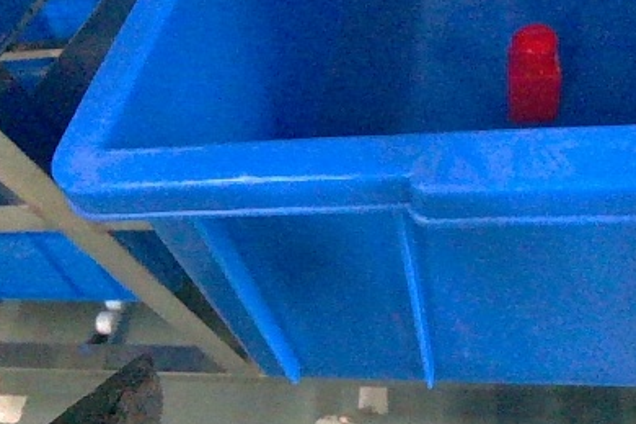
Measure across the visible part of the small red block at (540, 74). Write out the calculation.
Physical size ≈ 3.1 cm
Opposite edges: (507, 74), (561, 74)
Size in the image = 561 - 507 = 54 px
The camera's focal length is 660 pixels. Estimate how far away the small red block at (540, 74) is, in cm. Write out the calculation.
Distance from the camera = focal length * physical size / size in the image = 660 * 3.1 / 54 = 37.9 cm
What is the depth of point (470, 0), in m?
0.53
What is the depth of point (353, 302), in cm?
25.7
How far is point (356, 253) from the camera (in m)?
0.23
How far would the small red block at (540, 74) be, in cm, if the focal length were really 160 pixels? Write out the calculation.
Distance from the camera = focal length * physical size / size in the image = 160 * 3.1 / 54 = 9.2 cm
